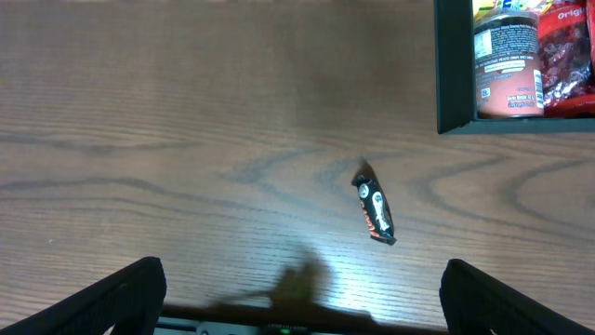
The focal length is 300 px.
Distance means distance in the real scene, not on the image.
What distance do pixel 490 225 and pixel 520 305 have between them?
1.070ft

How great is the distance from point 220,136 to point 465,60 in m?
0.28

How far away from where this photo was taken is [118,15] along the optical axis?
1.275 ft

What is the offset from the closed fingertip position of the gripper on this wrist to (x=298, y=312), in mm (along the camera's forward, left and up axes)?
(261, 0, -137)

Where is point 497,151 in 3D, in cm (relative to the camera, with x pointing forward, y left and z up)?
(34.2, -22.6, 1.9)

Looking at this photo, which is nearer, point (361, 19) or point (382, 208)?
point (382, 208)

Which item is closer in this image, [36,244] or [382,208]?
[382,208]

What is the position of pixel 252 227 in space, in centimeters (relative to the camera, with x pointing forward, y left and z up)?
(36.4, 5.7, -7.2)

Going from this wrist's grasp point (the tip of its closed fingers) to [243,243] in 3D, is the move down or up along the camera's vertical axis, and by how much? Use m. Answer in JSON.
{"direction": "down", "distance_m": 0.057}

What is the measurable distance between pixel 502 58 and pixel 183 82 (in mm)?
349

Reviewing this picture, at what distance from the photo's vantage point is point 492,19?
0.939 ft

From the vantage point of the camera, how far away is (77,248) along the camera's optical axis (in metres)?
0.38

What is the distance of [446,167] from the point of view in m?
0.35

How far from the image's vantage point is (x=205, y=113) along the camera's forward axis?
0.37 meters

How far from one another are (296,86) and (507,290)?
0.33 meters

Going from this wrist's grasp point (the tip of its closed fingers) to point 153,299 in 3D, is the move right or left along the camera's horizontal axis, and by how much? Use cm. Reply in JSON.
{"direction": "left", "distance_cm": 4.3}

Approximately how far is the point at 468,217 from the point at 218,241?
294 millimetres

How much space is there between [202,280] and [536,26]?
452mm

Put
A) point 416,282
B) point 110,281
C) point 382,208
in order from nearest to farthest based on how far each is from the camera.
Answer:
point 110,281
point 382,208
point 416,282

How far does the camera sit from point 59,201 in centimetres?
38.8

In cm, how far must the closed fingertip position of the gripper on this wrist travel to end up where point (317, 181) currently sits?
26.5

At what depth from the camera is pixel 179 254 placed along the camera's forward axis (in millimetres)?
371

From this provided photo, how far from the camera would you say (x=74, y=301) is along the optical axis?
65mm

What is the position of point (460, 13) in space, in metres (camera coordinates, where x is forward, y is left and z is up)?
(0.294, -0.159, 0.152)

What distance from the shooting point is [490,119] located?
274 millimetres

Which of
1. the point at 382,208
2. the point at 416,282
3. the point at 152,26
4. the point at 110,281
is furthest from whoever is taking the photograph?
the point at 152,26

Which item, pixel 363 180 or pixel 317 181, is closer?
pixel 363 180
